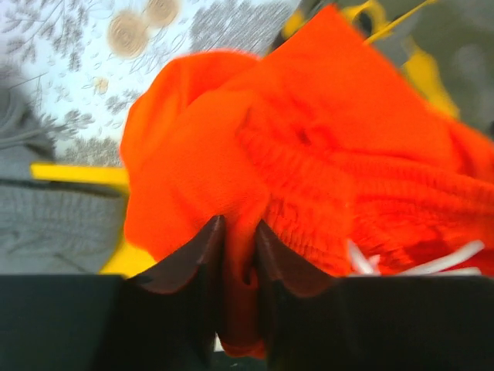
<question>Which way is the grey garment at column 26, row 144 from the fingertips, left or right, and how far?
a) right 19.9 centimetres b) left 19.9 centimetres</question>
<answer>b) left 19.9 centimetres</answer>
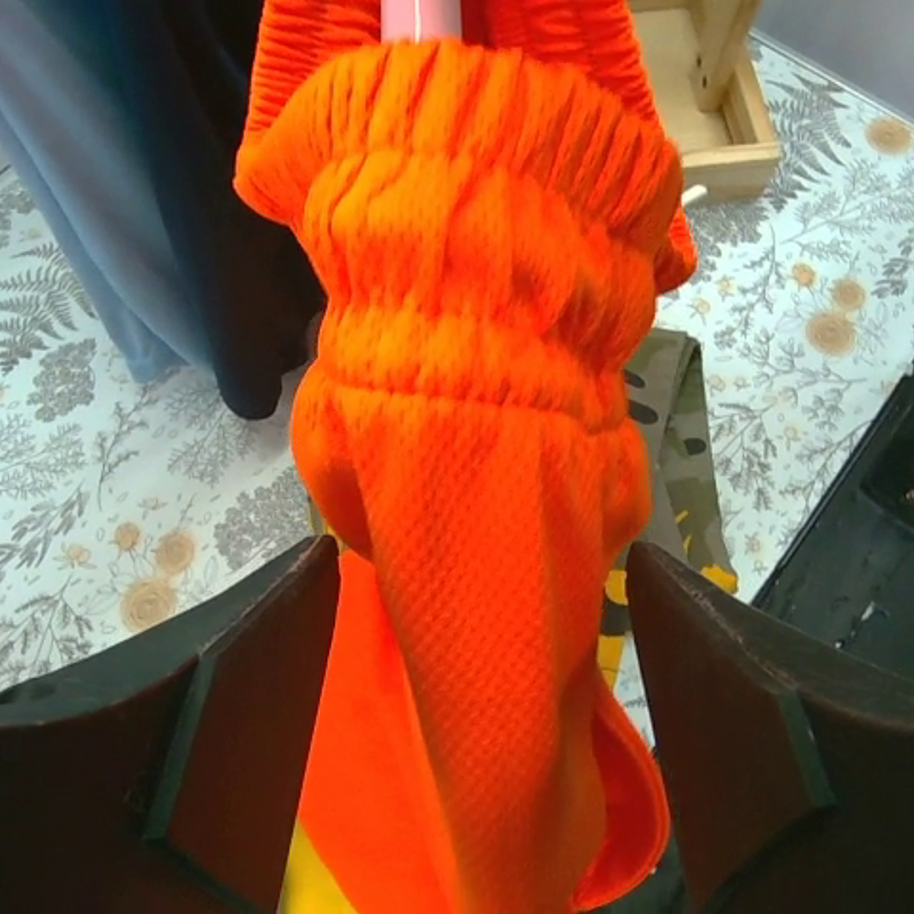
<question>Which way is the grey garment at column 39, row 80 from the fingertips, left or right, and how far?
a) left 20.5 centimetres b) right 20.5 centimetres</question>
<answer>a) left 20.5 centimetres</answer>
